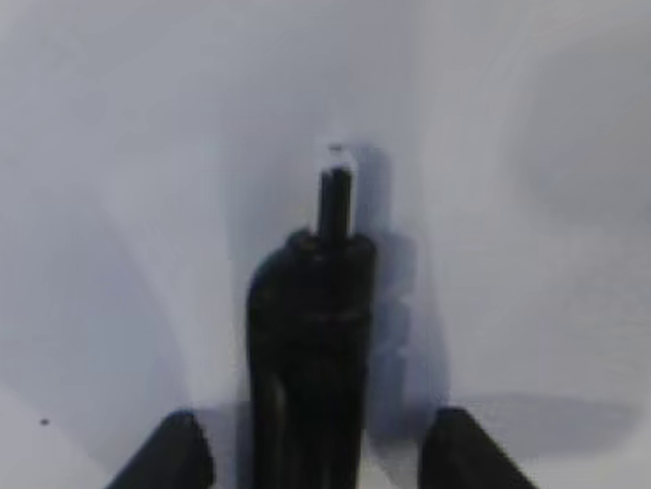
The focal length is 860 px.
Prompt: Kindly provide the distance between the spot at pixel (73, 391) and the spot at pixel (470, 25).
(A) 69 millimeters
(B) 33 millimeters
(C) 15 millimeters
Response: A

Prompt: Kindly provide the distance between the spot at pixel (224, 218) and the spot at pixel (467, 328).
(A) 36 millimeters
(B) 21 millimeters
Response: A

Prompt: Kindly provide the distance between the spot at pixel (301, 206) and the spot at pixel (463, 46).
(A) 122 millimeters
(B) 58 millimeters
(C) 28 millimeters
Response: C

